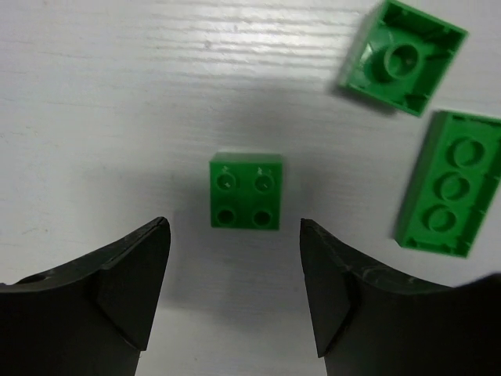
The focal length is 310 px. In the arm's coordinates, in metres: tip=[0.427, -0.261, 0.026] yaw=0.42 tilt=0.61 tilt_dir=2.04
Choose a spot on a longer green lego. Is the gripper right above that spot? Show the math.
Longer green lego: pixel (450, 184)
Where the gripper would land: (233, 225)
Error right in the picture ≈ 0.098 m
Error up in the picture ≈ 0.022 m
Picture right, in the arm's axes = (cos(yaw), sin(yaw)) = (cos(0.42), sin(0.42)) = (0.913, 0.408)
Picture up, in the arm's axes = (-sin(yaw), cos(yaw)) = (-0.408, 0.913)
Move = error right × picture right + error up × picture up = 0.098 × (0.913, 0.408) + 0.022 × (-0.408, 0.913) = (0.080, 0.060) m
Target = tip + move = (0.427, -0.261) + (0.080, 0.060) = (0.507, -0.201) m
Length of the move = √(0.080² + 0.060²) = 0.100 m
Lined up (within 0.02 m)? 0.100 ≥ 0.02, so no
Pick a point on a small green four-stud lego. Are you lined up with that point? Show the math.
Small green four-stud lego: pixel (245, 191)
Where the gripper would land: (233, 225)
Error right in the picture ≈ 0.006 m
Error up in the picture ≈ 0.020 m
Picture right, in the arm's axes = (cos(yaw), sin(yaw)) = (cos(0.42), sin(0.42)) = (0.913, 0.408)
Picture up, in the arm's axes = (-sin(yaw), cos(yaw)) = (-0.408, 0.913)
Move = error right × picture right + error up × picture up = 0.006 × (0.913, 0.408) + 0.020 × (-0.408, 0.913) = (-0.003, 0.021) m
Target = tip + move = (0.427, -0.261) + (-0.003, 0.021) = (0.424, -0.240) m
Length of the move = √((-0.003)² + 0.021²) = 0.021 m
Lined up (within 0.02 m)? 0.021 ≥ 0.02, so no
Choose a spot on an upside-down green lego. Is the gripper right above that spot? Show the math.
Upside-down green lego: pixel (403, 56)
Where the gripper would land: (233, 225)
Error right in the picture ≈ 0.066 m
Error up in the picture ≈ 0.075 m
Picture right, in the arm's axes = (cos(yaw), sin(yaw)) = (cos(0.42), sin(0.42)) = (0.913, 0.408)
Picture up, in the arm's axes = (-sin(yaw), cos(yaw)) = (-0.408, 0.913)
Move = error right × picture right + error up × picture up = 0.066 × (0.913, 0.408) + 0.075 × (-0.408, 0.913) = (0.030, 0.095) m
Target = tip + move = (0.427, -0.261) + (0.030, 0.095) = (0.457, -0.166) m
Length of the move = √(0.030² + 0.095²) = 0.100 m
Lined up (within 0.02 m)? 0.100 ≥ 0.02, so no
